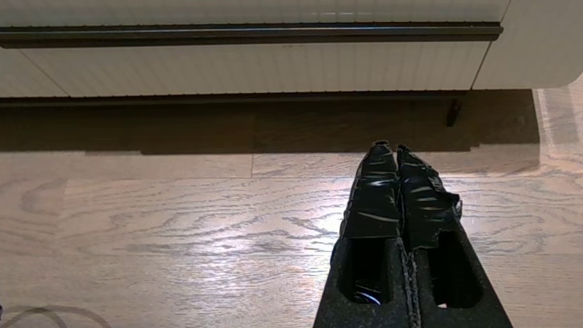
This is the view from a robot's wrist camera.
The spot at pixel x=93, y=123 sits 85.7 cm from the camera.
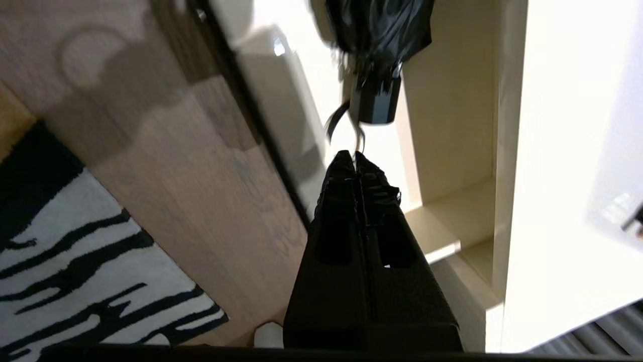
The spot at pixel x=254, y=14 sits 22.6 cm from the camera.
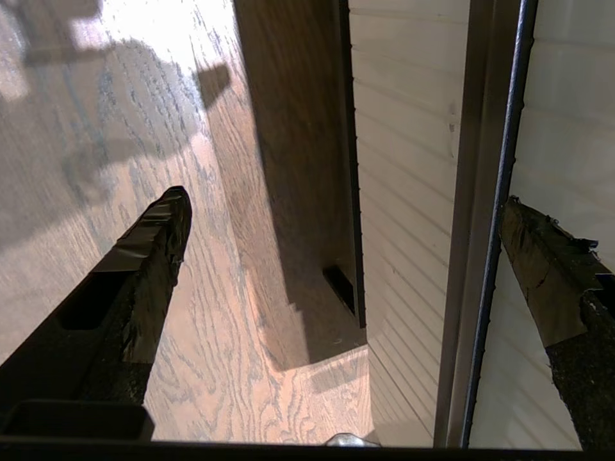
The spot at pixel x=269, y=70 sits 37.1 cm from the camera.
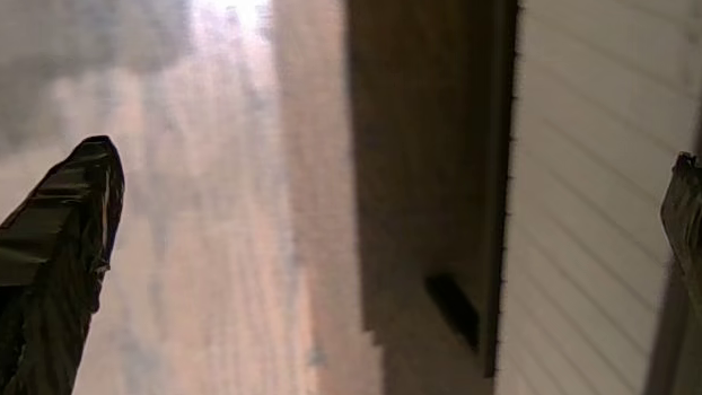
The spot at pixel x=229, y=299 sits 48.8 cm from the camera.
